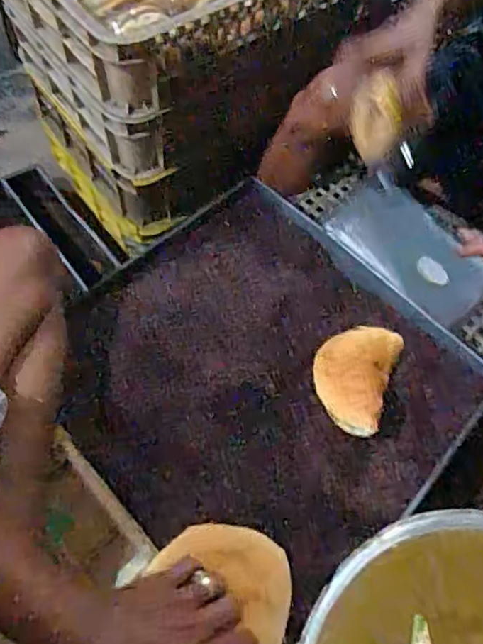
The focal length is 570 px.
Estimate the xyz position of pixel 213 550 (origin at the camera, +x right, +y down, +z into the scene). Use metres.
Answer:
(-0.027, 0.210, 0.616)

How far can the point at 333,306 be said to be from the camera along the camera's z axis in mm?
806

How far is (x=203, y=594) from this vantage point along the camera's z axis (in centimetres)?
53.7

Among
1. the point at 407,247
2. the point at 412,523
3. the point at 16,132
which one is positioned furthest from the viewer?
the point at 16,132

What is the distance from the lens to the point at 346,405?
668mm

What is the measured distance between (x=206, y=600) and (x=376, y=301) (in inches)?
17.32

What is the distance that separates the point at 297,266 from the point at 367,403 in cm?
23.4

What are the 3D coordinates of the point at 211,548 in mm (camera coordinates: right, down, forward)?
(-29, 208, 617)

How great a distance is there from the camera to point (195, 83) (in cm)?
76.3

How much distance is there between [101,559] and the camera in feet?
1.92

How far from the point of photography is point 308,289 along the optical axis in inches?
32.00

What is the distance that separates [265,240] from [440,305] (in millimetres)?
267

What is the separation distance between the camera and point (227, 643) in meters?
0.53

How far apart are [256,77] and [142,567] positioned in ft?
2.13

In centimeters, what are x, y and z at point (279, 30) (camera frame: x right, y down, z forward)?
(5.6, -43.3, 76.8)

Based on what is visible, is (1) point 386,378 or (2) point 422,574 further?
(2) point 422,574

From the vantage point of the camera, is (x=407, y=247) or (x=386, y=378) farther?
(x=407, y=247)

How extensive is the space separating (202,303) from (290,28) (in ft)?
1.41

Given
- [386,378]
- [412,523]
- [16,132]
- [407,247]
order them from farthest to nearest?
[16,132]
[407,247]
[386,378]
[412,523]

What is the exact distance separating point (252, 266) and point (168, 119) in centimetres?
24.3

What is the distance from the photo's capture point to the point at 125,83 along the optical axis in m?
0.69

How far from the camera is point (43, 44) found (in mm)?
804
